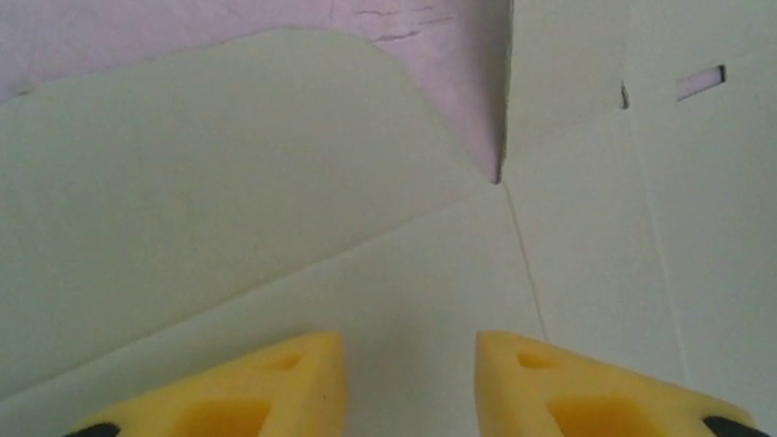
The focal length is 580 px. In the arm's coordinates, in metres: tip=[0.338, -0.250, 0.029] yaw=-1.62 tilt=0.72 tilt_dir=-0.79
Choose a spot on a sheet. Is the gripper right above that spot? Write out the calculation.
Sheet: at (234, 186)
Where the gripper would land: (380, 347)
Gap right in the image ≈ -0.025 m
Gap up in the image ≈ 0.029 m
Image right, in the arm's axes = (cos(yaw), sin(yaw)) = (cos(-1.62), sin(-1.62)) = (-0.049, -0.999)
Image up, in the arm's axes = (-sin(yaw), cos(yaw)) = (0.999, -0.049)
Move = gap right * image right + gap up * image up = -0.025 * (-0.049, -0.999) + 0.029 * (0.999, -0.049) = (0.030, 0.024) m
New position = tip + move = (0.338, -0.250) + (0.030, 0.024) = (0.368, -0.226) m
Distance to move = sqrt(0.030^2 + 0.024^2) = 0.038 m
Lined up (within 0.02 m)? 0.038 >= 0.02, so no
